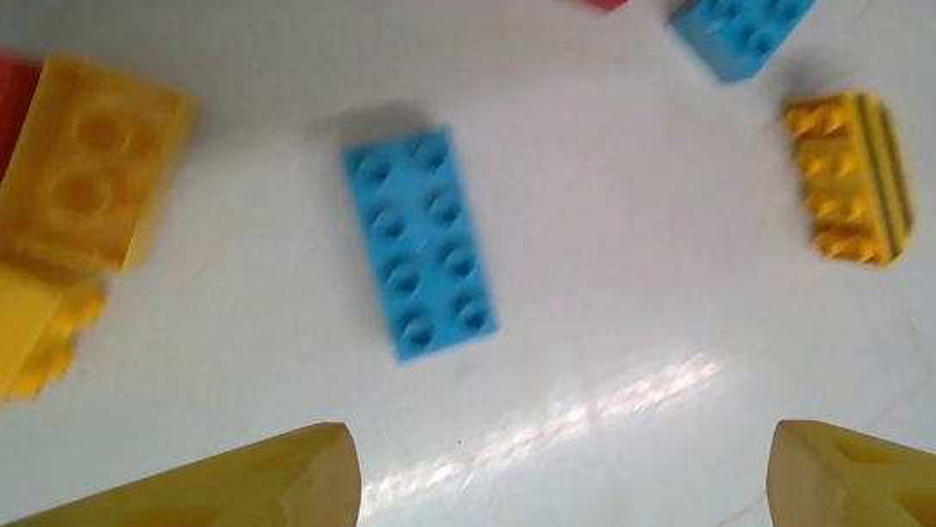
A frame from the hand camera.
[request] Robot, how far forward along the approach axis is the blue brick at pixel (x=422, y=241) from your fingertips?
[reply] Around 10.2 cm.
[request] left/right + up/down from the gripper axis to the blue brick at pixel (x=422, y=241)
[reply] Left by 3.9 cm, then down by 2.2 cm.
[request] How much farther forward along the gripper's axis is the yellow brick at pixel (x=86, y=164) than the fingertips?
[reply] Around 8.3 cm.
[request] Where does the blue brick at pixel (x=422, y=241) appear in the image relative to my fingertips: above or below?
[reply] Above.
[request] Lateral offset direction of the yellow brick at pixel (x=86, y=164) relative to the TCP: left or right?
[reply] Left.
